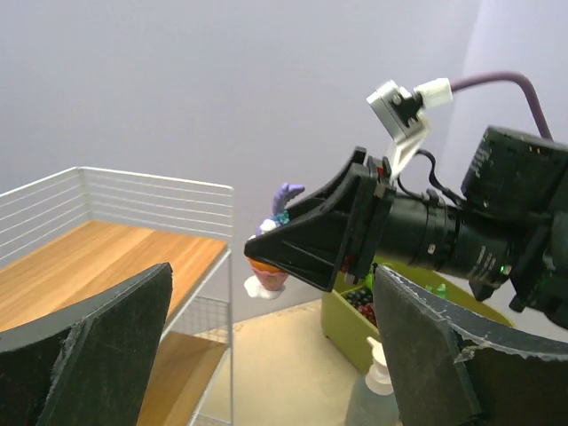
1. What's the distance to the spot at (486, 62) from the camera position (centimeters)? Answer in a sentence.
The scene depth at the spot at (486, 62) is 81.3 cm.
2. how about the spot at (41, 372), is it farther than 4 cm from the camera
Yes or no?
Yes.
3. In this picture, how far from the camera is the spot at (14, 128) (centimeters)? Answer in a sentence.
The depth of the spot at (14, 128) is 51.7 cm.
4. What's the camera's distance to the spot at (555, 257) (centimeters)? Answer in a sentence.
The spot at (555, 257) has a depth from the camera of 23.4 cm.
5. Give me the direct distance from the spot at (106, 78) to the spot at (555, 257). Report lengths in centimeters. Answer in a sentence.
The segment joining the spot at (106, 78) and the spot at (555, 257) has a length of 61.7 cm.
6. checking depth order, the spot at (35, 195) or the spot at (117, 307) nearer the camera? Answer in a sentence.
Measured from the camera, the closer of the spot at (35, 195) and the spot at (117, 307) is the spot at (117, 307).
